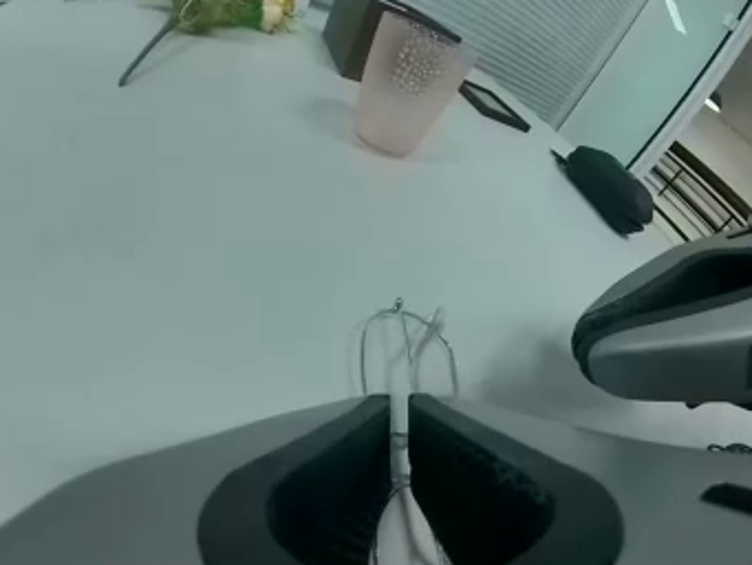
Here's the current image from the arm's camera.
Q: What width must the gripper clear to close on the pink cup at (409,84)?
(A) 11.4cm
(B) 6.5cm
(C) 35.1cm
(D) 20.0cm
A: B
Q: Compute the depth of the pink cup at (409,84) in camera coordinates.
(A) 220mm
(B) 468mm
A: A
